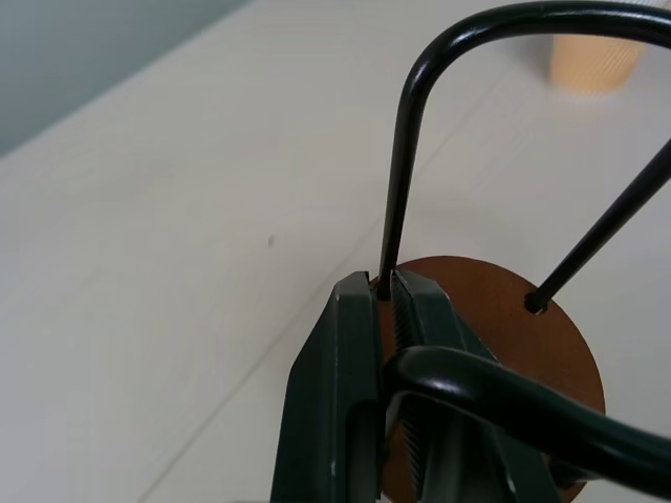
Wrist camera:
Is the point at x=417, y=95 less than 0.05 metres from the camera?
nope

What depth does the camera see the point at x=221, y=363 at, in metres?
0.246 metres

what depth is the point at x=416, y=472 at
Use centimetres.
7.2 centimetres

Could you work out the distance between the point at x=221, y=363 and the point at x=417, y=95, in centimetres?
21.4 centimetres

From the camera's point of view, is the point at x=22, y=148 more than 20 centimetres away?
yep

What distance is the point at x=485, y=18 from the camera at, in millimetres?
65 millimetres

